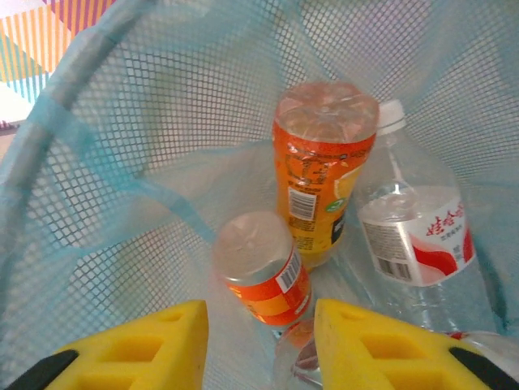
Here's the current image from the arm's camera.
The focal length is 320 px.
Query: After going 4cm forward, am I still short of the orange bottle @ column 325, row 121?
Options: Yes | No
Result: Yes
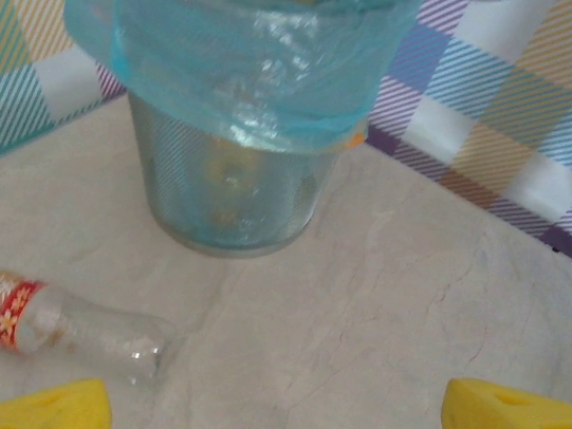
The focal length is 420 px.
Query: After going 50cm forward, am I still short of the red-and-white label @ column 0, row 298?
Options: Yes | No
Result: No
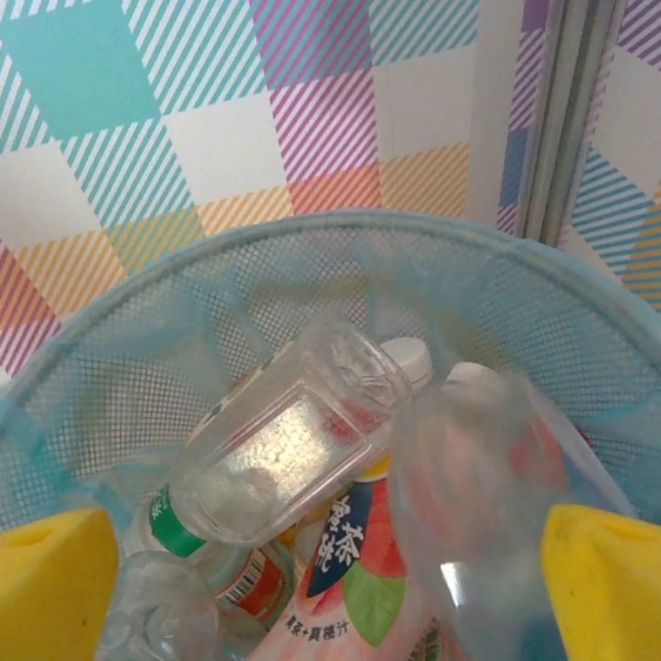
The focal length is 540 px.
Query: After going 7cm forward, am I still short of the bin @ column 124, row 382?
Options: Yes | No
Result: Yes
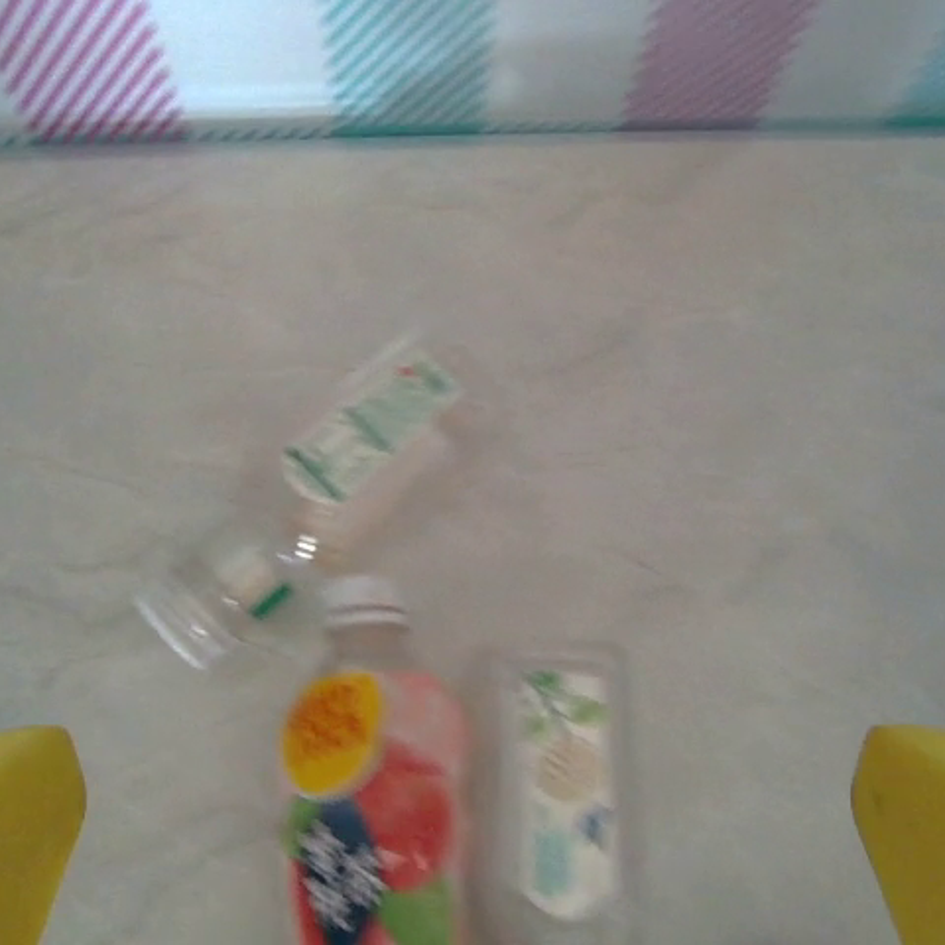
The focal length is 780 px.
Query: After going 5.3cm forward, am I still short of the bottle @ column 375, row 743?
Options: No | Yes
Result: Yes
